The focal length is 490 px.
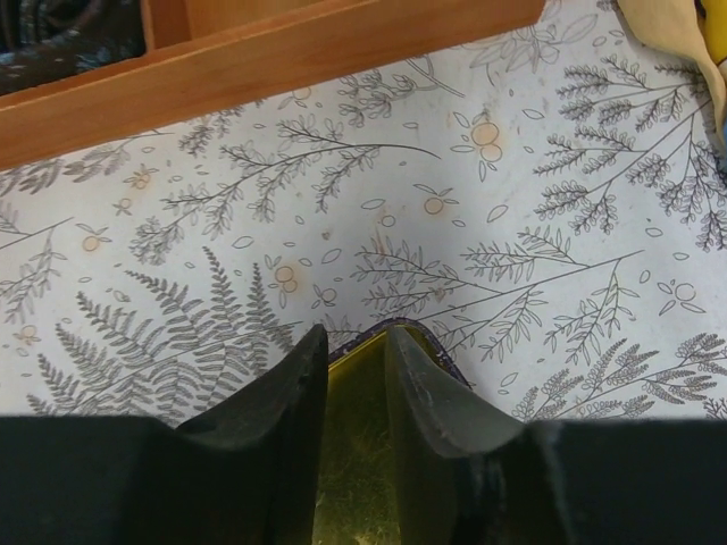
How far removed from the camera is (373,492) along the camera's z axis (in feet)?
0.711

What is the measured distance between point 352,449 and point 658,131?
0.201 m

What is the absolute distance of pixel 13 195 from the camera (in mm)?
263

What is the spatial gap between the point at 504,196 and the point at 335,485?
15.3cm

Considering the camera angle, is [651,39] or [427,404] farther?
[651,39]

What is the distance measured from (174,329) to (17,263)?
3.84 inches

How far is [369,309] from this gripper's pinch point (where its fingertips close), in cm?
8.1

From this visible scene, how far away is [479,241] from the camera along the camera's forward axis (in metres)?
0.228

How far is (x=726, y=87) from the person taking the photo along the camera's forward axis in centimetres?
20.7

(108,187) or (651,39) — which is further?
(108,187)

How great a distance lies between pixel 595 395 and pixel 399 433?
14.1 cm

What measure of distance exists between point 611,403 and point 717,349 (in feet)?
0.165

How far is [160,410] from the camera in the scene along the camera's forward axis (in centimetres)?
23.7

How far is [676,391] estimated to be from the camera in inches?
8.21

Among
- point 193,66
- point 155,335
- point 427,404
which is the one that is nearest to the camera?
point 427,404

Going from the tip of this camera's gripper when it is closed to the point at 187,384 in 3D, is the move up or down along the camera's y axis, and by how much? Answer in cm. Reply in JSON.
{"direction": "down", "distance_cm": 3.4}

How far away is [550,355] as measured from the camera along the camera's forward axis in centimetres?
21.7

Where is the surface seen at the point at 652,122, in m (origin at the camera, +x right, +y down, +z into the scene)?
(0.132, -0.069, 0.225)

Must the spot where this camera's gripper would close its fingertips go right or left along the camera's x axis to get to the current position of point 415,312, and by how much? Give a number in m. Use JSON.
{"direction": "right", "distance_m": 0.026}

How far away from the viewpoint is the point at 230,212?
24.6cm

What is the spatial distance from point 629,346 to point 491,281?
0.215 ft

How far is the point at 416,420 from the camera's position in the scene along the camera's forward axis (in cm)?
8.0

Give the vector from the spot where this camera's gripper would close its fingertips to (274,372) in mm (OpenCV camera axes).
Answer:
(-17, 1, -46)

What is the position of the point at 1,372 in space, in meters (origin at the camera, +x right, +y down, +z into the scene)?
(-0.188, 0.052, 0.250)

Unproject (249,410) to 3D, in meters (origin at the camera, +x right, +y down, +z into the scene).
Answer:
(-0.019, 0.023, 0.082)

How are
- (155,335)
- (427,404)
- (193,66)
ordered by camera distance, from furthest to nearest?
(155,335)
(193,66)
(427,404)
